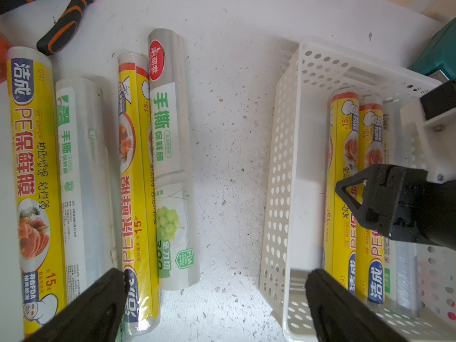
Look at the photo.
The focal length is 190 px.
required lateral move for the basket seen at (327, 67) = right
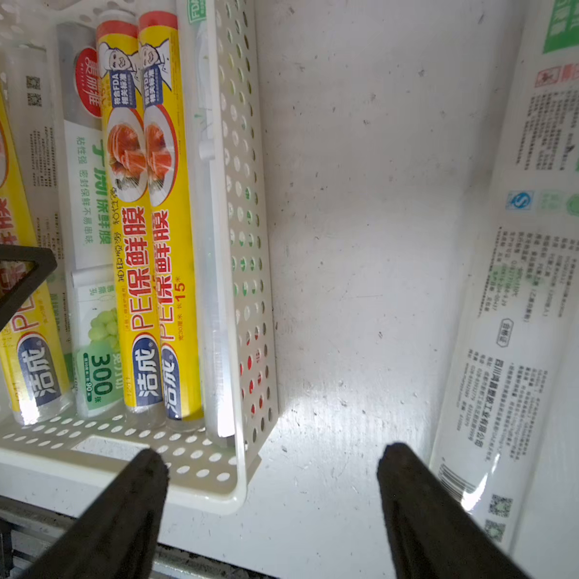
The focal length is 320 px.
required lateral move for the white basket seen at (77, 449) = left
